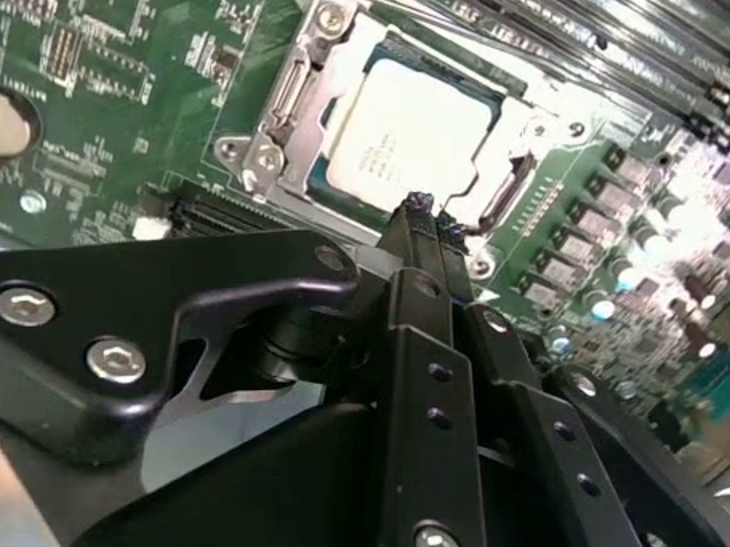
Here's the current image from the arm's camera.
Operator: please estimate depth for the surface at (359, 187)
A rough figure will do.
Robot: around 20 cm
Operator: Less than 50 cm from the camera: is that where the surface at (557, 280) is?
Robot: yes
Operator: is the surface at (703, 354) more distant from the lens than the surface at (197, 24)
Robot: yes
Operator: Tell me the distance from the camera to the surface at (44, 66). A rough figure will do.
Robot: around 19 cm
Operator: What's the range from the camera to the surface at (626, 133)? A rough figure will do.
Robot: around 20 cm
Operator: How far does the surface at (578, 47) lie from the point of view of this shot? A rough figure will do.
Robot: around 18 cm
